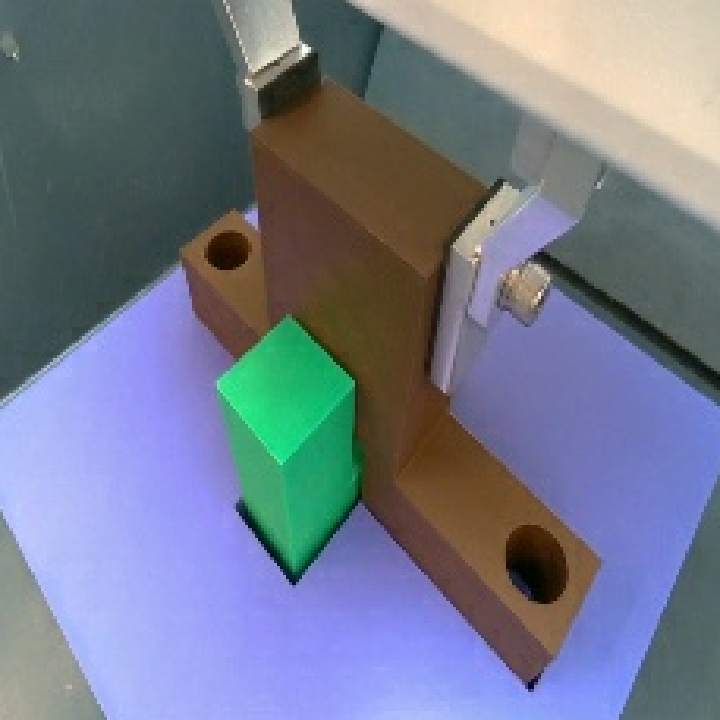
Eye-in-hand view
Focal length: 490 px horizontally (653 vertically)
Q: Could you tell me how far apart the spot at pixel (454, 221) and the spot at pixel (394, 187) really are in inches? Leave out the unit.
A: 0.6
Q: Camera distance of the spot at pixel (454, 221) in inches? Leave out the unit.
A: 4.5
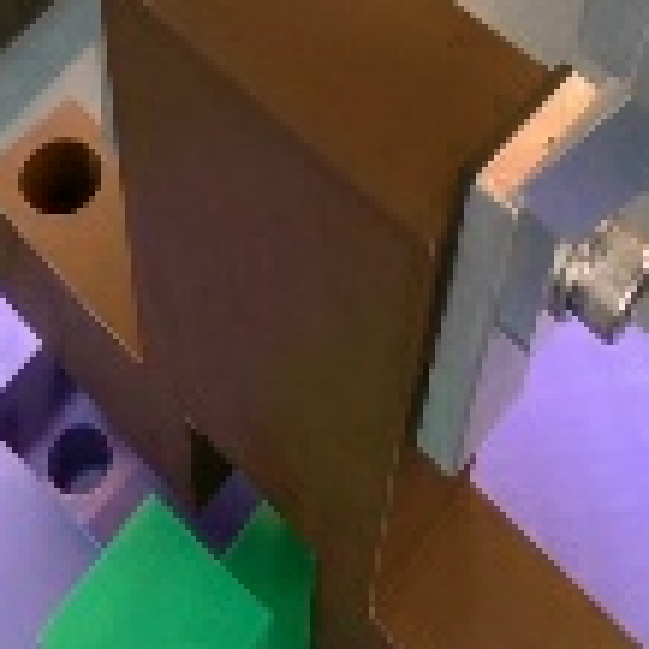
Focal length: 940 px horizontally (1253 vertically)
Q: Could you tell me how far apart the spot at pixel (431, 169) and the spot at pixel (413, 556) really are in inches? Leave out the unit.
A: 2.9
Q: Camera distance of the spot at pixel (509, 306) in inches? Leave out the unit.
A: 4.7
